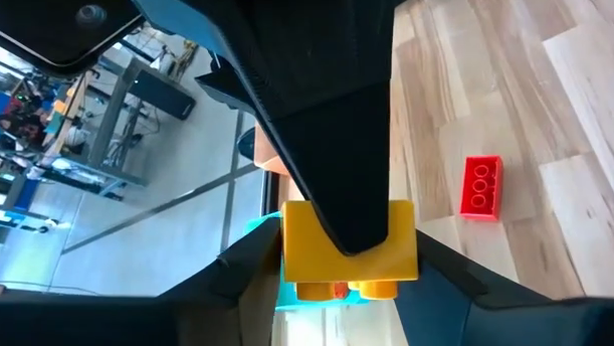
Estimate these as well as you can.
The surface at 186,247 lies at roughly 2.46 metres from the camera.
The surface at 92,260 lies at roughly 3.67 metres from the camera.
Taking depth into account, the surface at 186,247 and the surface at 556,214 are 2.51 metres apart.
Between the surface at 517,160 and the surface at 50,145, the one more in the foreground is the surface at 517,160.
